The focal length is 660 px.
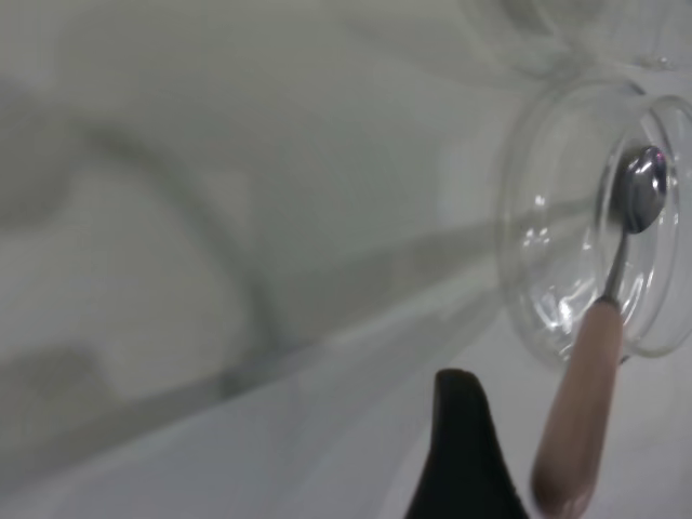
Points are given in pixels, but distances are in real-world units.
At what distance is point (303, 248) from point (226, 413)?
38 millimetres

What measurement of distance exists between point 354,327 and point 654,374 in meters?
0.155

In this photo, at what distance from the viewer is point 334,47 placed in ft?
0.476

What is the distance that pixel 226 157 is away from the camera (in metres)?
0.130

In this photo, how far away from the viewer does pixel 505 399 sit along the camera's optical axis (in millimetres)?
196

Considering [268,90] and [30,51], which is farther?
[268,90]

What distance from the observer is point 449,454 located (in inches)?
3.67

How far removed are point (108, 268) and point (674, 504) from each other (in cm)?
25.7

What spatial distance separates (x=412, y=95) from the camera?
0.530 feet

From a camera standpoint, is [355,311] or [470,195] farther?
[470,195]

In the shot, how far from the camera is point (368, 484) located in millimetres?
162

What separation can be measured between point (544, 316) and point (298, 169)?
0.329ft

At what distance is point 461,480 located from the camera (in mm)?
87

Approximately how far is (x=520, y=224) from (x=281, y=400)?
0.090m

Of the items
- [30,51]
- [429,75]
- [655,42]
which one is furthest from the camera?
[655,42]

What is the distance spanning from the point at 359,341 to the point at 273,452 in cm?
3.2

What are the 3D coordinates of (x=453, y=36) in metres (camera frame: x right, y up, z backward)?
(0.025, 0.059, -0.169)

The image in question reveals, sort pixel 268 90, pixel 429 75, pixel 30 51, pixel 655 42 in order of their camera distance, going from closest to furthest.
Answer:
pixel 30 51 < pixel 268 90 < pixel 429 75 < pixel 655 42

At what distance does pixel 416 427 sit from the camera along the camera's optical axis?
0.172m

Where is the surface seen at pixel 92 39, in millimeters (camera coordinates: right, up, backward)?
(-44, 38, -113)

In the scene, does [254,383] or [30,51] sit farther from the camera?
[254,383]

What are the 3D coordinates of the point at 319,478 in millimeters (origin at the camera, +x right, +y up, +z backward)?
(-8, -48, -152)

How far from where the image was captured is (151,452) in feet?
0.411
